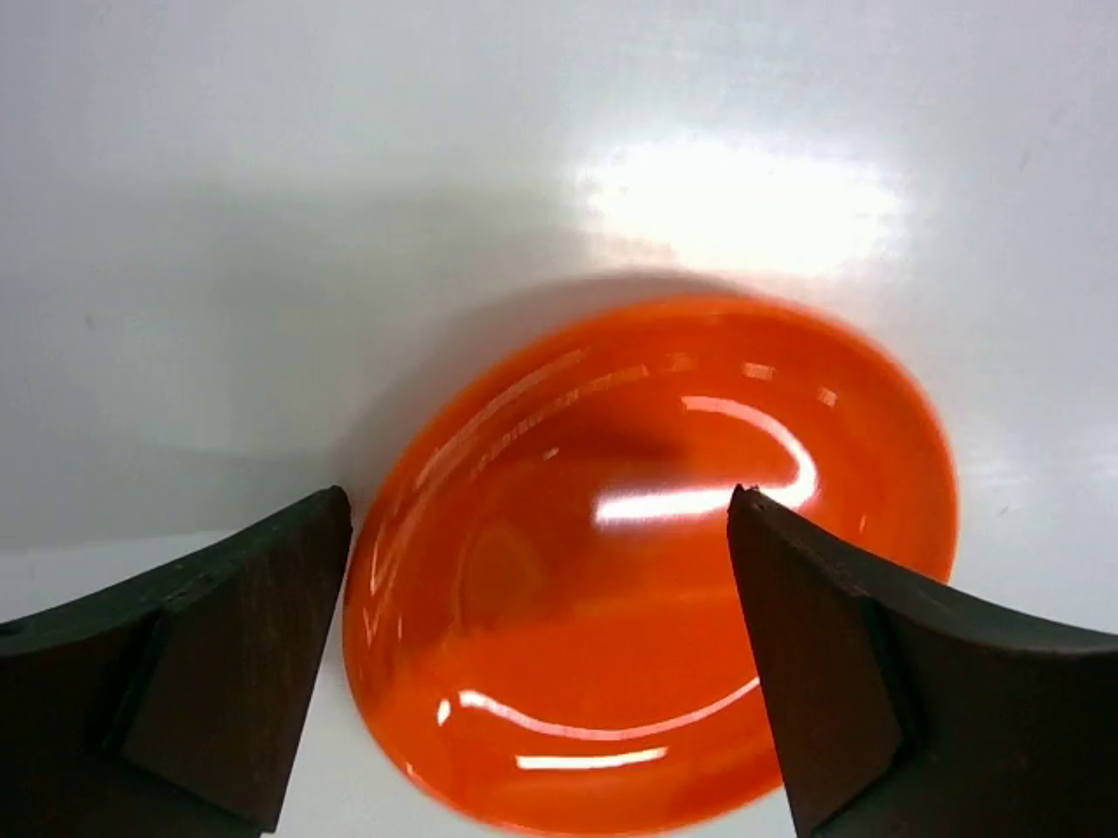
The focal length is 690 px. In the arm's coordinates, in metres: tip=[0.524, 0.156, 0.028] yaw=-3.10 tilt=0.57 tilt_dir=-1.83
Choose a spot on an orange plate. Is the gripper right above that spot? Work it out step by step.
Orange plate: pixel (549, 662)
Going straight down, the gripper lands at: (532, 497)
Offset right in the image ~ 0.003 m
Offset up in the image ~ -0.046 m
Image right, in the arm's axes = (cos(yaw), sin(yaw)) = (cos(-3.10), sin(-3.10)) = (-0.999, -0.042)
Image up, in the arm's axes = (-sin(yaw), cos(yaw)) = (0.042, -0.999)
Move = offset right * image right + offset up * image up = 0.003 * (-0.999, -0.042) + (-0.046) * (0.042, -0.999) = (-0.005, 0.046) m
Target = tip + move = (0.524, 0.156) + (-0.005, 0.046) = (0.519, 0.202) m
Distance to move = sqrt((-0.005)**2 + 0.046**2) = 0.046 m
Lined up (within 0.02 m)? 0.046 >= 0.02, so no
